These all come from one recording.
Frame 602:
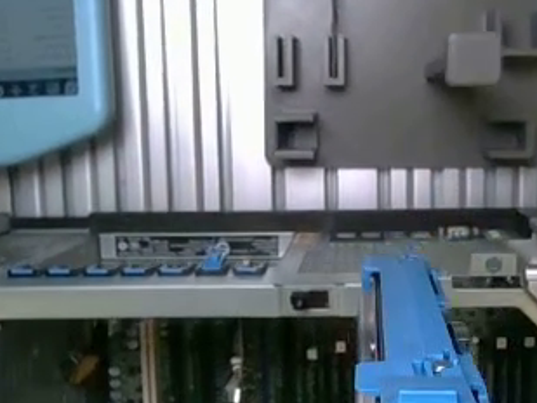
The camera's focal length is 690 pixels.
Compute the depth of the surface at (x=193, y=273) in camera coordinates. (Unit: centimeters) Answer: 38.1 cm from the camera.
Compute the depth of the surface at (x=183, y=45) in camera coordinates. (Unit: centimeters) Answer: Somewhere near 51.1 cm.
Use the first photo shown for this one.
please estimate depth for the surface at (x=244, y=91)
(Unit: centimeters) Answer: About 50.9 cm from the camera.
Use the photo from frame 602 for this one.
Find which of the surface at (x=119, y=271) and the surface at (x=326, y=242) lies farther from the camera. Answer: The surface at (x=326, y=242) lies farther out.
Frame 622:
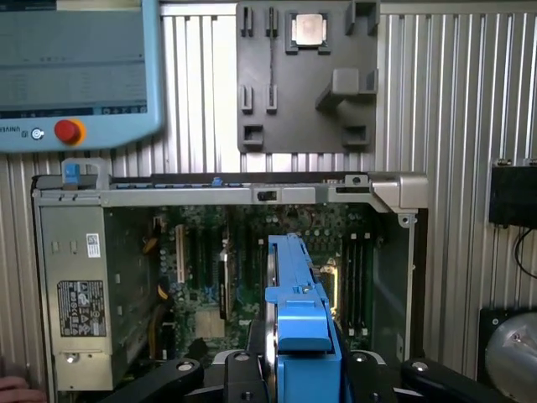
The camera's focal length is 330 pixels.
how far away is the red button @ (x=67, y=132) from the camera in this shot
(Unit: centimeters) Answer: Maybe 43.8 cm.
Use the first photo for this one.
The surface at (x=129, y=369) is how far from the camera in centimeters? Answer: About 52.5 cm from the camera.
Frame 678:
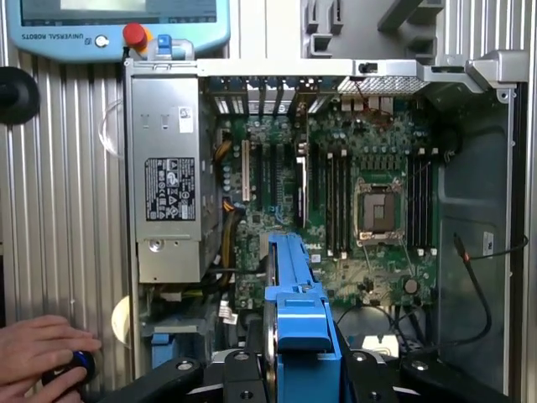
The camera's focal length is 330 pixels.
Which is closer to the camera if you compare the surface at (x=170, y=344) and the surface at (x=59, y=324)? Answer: The surface at (x=170, y=344) is in front.
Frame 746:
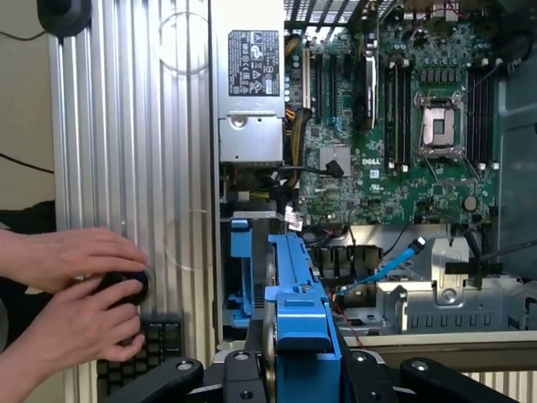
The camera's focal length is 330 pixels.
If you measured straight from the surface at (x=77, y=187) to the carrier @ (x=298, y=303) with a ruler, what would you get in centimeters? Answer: About 48.2 cm, straight-line.
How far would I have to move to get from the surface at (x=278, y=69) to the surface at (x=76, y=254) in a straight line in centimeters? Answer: About 32.4 cm, straight-line.
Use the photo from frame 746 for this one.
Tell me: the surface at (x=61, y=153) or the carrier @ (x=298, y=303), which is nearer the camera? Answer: It's the carrier @ (x=298, y=303).
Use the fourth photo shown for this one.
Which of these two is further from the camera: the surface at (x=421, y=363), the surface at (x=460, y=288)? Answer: The surface at (x=460, y=288) is further away.
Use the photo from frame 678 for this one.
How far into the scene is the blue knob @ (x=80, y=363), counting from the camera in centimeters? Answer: It's roughly 46.9 cm from the lens.
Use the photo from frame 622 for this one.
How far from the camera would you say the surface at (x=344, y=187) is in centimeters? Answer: 35.4 cm.
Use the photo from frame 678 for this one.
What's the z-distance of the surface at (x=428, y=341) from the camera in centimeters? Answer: It's roughly 51.3 cm from the lens.
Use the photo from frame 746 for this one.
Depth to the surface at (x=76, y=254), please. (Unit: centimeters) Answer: 40.5 cm.
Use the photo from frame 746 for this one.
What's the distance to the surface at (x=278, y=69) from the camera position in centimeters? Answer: Depth: 32.6 cm.
